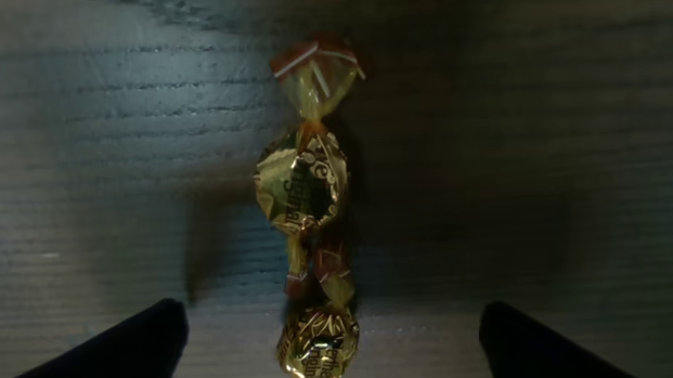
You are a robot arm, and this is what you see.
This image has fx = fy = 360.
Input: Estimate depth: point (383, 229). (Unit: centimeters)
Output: 9.8 centimeters.
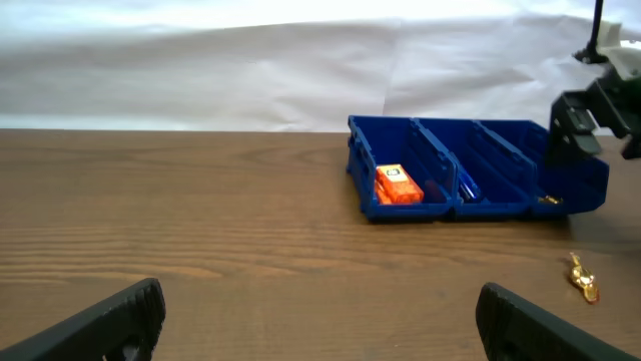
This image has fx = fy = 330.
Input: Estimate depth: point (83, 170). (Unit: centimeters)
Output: 46.6 centimeters.
